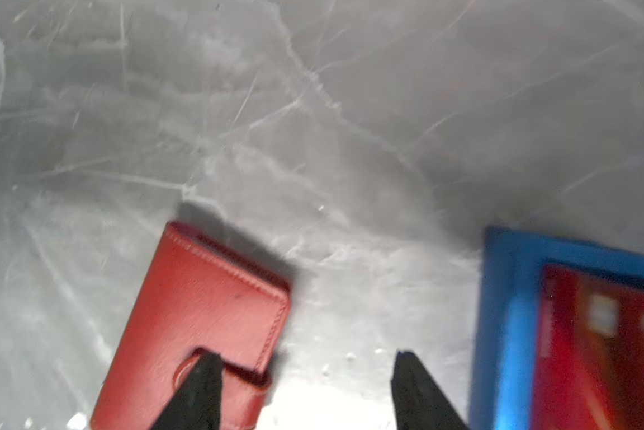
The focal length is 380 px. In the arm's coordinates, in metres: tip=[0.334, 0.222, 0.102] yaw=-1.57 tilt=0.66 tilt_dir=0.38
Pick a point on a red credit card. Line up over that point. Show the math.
Red credit card: pixel (624, 387)
Spot straight below the gripper: (350, 300)
Gap right in the picture ≈ 0.087 m
Gap up in the picture ≈ -0.010 m
Picture right, in the arm's axes = (cos(yaw), sin(yaw)) = (cos(-1.57), sin(-1.57)) = (0.001, -1.000)
Picture up, in the arm's axes = (-sin(yaw), cos(yaw)) = (1.000, 0.001)
Move = gap right × picture right + gap up × picture up = 0.087 × (0.001, -1.000) + (-0.010) × (1.000, 0.001) = (-0.010, -0.087) m
Goal = tip + move = (0.334, 0.222) + (-0.010, -0.087) = (0.324, 0.135) m
Length of the move = √((-0.010)² + (-0.087)²) = 0.088 m
Already lined up (within 0.02 m)? 0.088 ≥ 0.02, so no
